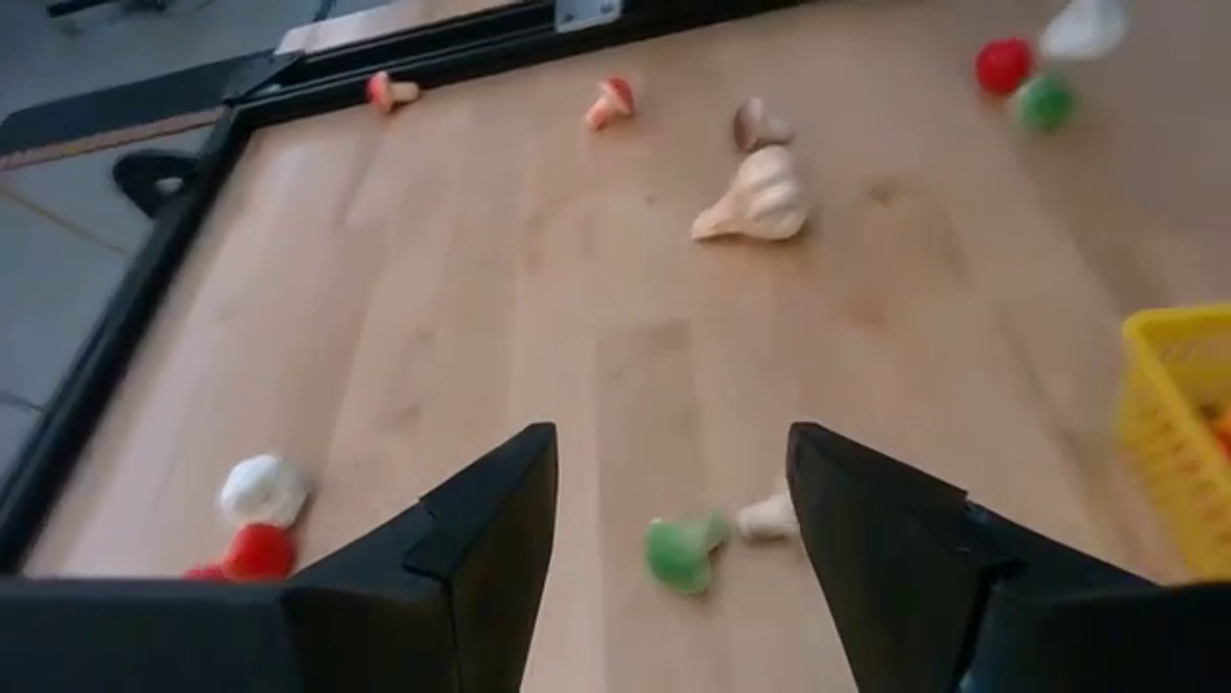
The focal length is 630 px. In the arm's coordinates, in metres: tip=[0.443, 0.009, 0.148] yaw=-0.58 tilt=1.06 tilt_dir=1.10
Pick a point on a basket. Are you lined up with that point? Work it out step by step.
Basket: pixel (1178, 337)
Going straight down, the gripper lands at: (735, 670)
Gap right in the picture ≈ 0.162 m
Gap up in the picture ≈ 0.081 m
Picture right, in the arm's axes = (cos(yaw), sin(yaw)) = (cos(-0.58), sin(-0.58)) = (0.836, -0.548)
Picture up, in the arm's axes = (-sin(yaw), cos(yaw)) = (0.548, 0.836)
Move = gap right × picture right + gap up × picture up = 0.162 × (0.836, -0.548) + 0.081 × (0.548, 0.836) = (0.180, -0.021) m
New position = tip + move = (0.443, 0.009) + (0.180, -0.021) = (0.623, -0.012) m
Distance to move = √(0.180² + (-0.021)²) = 0.181 m
Lined up (within 0.02 m)? 0.181 ≥ 0.02, so no
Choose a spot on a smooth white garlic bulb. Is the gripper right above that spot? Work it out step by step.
Smooth white garlic bulb: pixel (758, 210)
Going straight down, the gripper lands at: (735, 670)
Gap right in the picture ≈ 0.038 m
Gap up in the picture ≈ 0.201 m
Picture right, in the arm's axes = (cos(yaw), sin(yaw)) = (cos(-0.58), sin(-0.58)) = (0.836, -0.548)
Picture up, in the arm's axes = (-sin(yaw), cos(yaw)) = (0.548, 0.836)
Move = gap right × picture right + gap up × picture up = 0.038 × (0.836, -0.548) + 0.201 × (0.548, 0.836) = (0.142, 0.147) m
New position = tip + move = (0.443, 0.009) + (0.142, 0.147) = (0.585, 0.156) m
Distance to move = √(0.142² + 0.147²) = 0.204 m
Lined up (within 0.02 m)? 0.204 ≥ 0.02, so no
